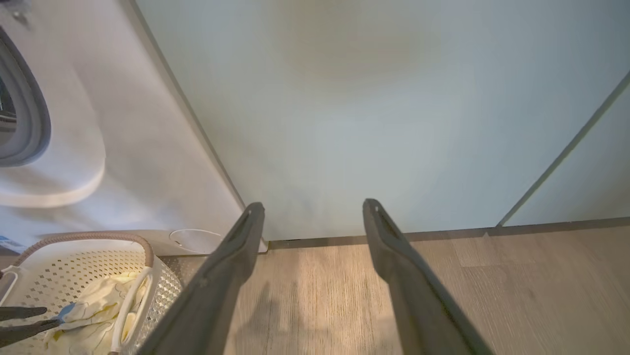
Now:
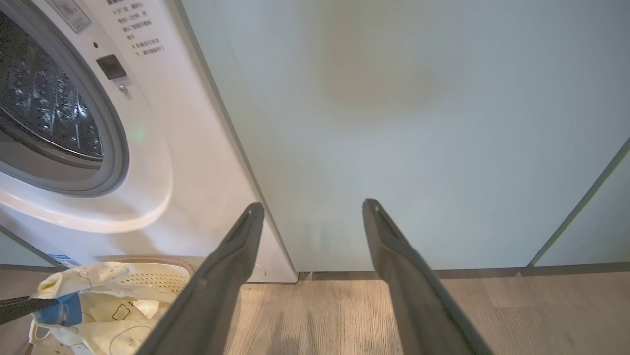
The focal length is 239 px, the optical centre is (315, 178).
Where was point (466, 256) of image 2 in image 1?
[439, 219]
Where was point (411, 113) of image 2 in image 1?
[393, 51]
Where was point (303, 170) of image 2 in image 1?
[264, 126]
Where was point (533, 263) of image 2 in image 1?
[502, 224]
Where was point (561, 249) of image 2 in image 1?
[531, 210]
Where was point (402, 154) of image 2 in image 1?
[380, 105]
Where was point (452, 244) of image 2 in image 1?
[426, 208]
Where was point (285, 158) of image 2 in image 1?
[239, 111]
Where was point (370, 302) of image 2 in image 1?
[343, 268]
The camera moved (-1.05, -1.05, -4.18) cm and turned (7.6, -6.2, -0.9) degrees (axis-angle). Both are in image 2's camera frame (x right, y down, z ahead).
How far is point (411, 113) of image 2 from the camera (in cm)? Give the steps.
Match in image 1: (393, 51)
Lens distortion: small
Corrected for the turn = (393, 51) rotated by (-7.6, 6.2, 0.9) degrees = (419, 86)
Disparity in y = 86 − 113 = -27 px
Pixels from centre = 86 − 178 = -92 px
Depth = (focal length × move down − pixels from centre × move ahead) ÷ disparity = (239 × (-1.05) − (-92) × (-4.18)) ÷ (-27) = (-250.95 − 384.56) ÷ (-27) = -635.51 ÷ (-27) = 23.5 cm
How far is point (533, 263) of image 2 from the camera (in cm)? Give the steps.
Match in image 1: (502, 224)
Lens distortion: too large to triangulate
Depth by eye ≈ 40.8 cm
